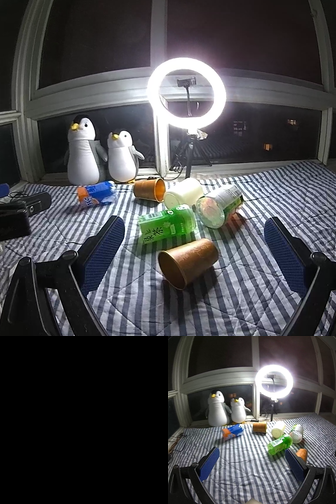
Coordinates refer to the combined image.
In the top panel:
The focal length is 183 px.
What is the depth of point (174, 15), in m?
0.596
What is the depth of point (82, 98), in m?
0.632
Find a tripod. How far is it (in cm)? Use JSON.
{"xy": [187, 93], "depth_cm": 61.4}
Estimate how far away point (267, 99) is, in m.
0.745
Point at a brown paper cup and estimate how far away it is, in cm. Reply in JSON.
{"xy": [188, 263], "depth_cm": 24.9}
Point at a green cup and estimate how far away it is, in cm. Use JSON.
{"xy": [168, 225], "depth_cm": 36.7}
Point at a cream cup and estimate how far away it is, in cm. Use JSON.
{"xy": [184, 194], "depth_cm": 47.4}
